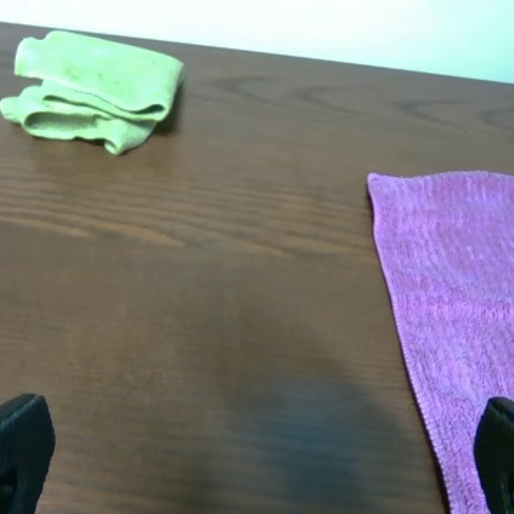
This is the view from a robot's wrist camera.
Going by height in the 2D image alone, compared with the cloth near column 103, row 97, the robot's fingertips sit lower.
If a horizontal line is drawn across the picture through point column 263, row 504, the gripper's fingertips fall above it.
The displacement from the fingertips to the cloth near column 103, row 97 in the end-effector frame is 127 mm left, 24 mm up and 320 mm forward.
